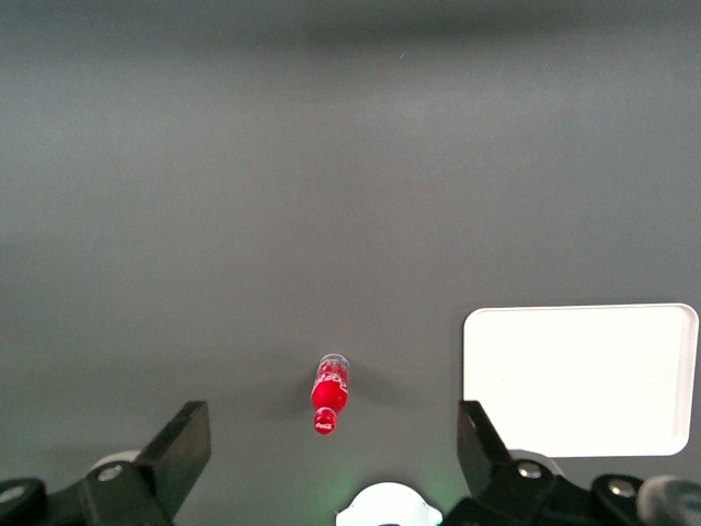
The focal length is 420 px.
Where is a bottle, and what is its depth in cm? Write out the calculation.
Location: (328, 393)
Edge pixels: (311, 393), (347, 395)
Apparent span = √((347 - 311)² + (395 - 393)²) = 36 px
True span ≈ 5.2 cm
Depth = focal length × true span / apparent span = 420 × 5.2 / 36 = 60.7 cm
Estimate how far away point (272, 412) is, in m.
0.724
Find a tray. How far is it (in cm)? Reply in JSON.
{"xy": [577, 377], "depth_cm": 70.5}
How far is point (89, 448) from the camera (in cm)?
74.0
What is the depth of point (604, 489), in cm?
8.8
